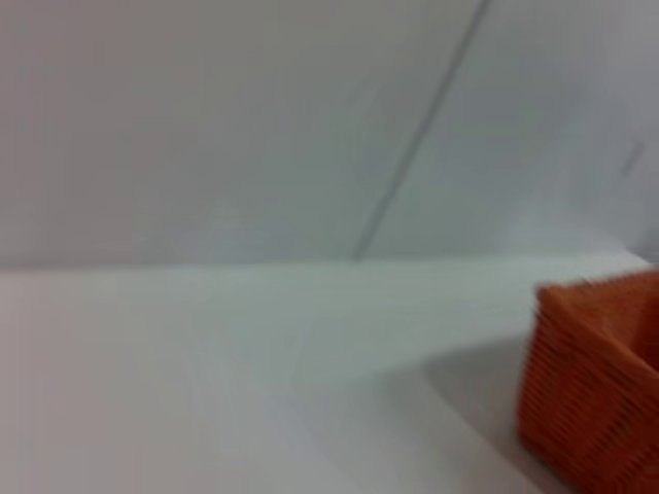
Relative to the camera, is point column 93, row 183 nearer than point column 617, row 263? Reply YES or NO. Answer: YES
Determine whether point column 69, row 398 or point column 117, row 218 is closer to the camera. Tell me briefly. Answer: Point column 69, row 398, it seems.
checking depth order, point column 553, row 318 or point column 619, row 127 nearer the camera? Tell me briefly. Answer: Point column 553, row 318 sits closer.
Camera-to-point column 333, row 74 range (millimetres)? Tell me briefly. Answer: 422 mm, roughly.
